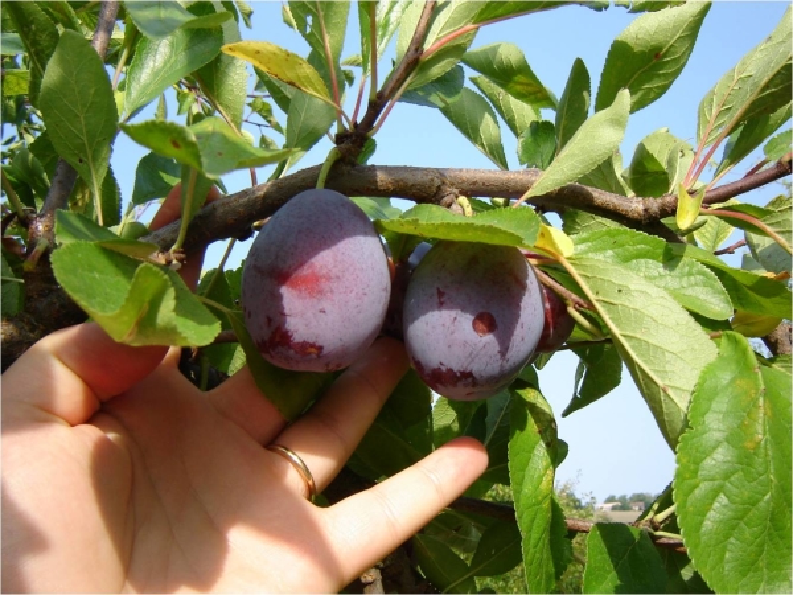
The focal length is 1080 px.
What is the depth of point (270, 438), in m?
0.38
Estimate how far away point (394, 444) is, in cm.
41.2
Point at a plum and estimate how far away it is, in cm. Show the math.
Location: (316, 283)
Edge pixels: (304, 369), (328, 191)
Apparent size = √((328 - 304)² + (369 - 191)²) = 180 px
Physical size ≈ 5.1 cm
Depth = focal length · physical size / apparent size = 1080 · 5.1 / 180 = 30.6 cm
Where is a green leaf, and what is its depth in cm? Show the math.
Location: (535, 491)
Edge pixels: (528, 388), (546, 591)
Apparent size = √((546 - 528)² + (591 - 388)²) = 204 px
Physical size ≈ 6.6 cm
Depth = focal length · physical size / apparent size = 1080 · 6.6 / 204 = 34.9 cm
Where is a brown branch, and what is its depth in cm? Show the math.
Location: (431, 193)
Edge pixels: (151, 236), (785, 172)
Apparent size = √((785 - 151)² + (236 - 172)²) = 637 px
Physical size ≈ 19.9 cm
Depth = focal length · physical size / apparent size = 1080 · 19.9 / 637 = 33.7 cm
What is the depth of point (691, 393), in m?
0.31
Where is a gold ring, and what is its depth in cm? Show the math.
Location: (298, 467)
Edge pixels: (278, 444), (316, 493)
Apparent size = √((316 - 278)² + (493 - 444)²) = 62 px
Physical size ≈ 2.1 cm
Depth = focal length · physical size / apparent size = 1080 · 2.1 / 62 = 36.6 cm
